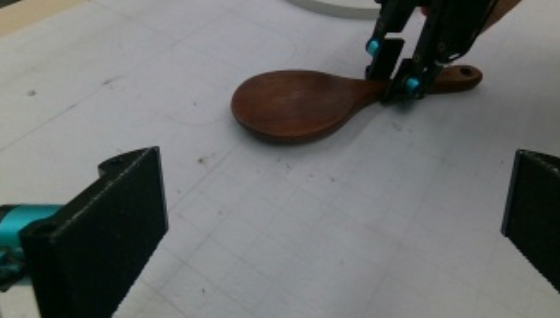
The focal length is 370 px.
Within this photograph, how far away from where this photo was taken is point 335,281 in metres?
0.20

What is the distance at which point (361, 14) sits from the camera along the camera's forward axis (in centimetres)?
37.5

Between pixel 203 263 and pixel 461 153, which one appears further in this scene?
pixel 461 153

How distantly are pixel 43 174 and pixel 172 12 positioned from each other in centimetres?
21.0

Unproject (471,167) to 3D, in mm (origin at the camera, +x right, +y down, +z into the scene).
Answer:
(134, 6, 255)

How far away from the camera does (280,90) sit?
11.11 inches

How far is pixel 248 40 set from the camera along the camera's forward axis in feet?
1.14

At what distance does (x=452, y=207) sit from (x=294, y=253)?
0.350ft

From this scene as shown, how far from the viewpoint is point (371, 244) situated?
216 millimetres

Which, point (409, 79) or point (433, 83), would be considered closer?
point (409, 79)

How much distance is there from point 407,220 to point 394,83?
112 mm

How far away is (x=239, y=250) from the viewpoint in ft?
0.70

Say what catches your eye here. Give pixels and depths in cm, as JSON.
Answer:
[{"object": "spoon", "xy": [303, 100], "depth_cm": 27.6}]

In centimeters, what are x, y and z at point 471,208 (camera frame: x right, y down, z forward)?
(12.2, 3.2, 23.3)

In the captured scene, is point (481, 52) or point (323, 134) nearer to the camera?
point (323, 134)

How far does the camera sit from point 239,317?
0.623ft

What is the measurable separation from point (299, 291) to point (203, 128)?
136mm

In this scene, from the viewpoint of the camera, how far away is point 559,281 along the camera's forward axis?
0.08 meters
